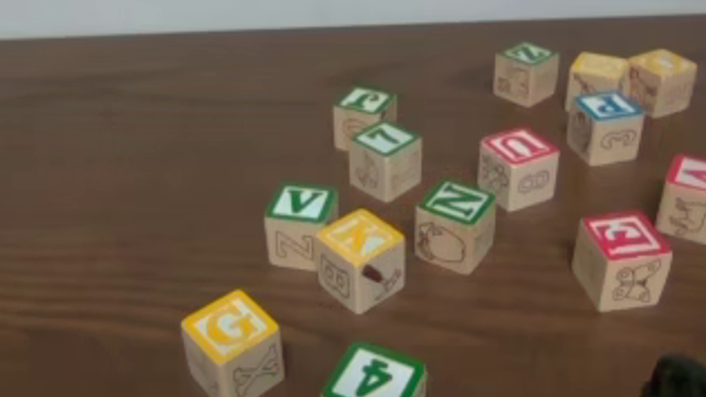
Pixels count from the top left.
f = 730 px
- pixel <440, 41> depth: 57.7 cm
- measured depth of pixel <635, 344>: 32.3 cm
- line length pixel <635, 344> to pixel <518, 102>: 21.0 cm
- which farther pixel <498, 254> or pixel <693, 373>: pixel <498, 254>
